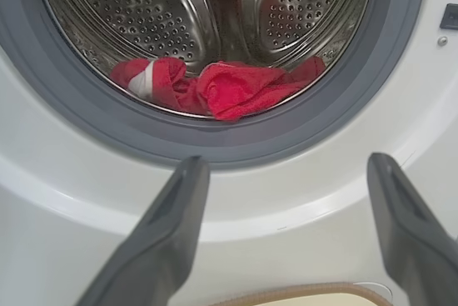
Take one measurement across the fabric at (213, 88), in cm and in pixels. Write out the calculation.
Actual size ≈ 17.5 cm
Endpoints: (127, 89), (302, 88)
Size in pixels = √((302 - 127)² + (89 - 88)²) = 175 px
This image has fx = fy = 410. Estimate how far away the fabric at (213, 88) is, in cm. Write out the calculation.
Distance from the camera = focal length × actual size / size in pixels = 410 × 17.5 / 175 = 41.0 cm
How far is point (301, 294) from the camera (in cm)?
48.9
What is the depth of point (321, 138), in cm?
41.1
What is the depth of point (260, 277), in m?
0.487
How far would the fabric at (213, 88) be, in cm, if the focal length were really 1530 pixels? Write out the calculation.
Distance from the camera = focal length × actual size / size in pixels = 1530 × 17.5 / 175 = 153.0 cm
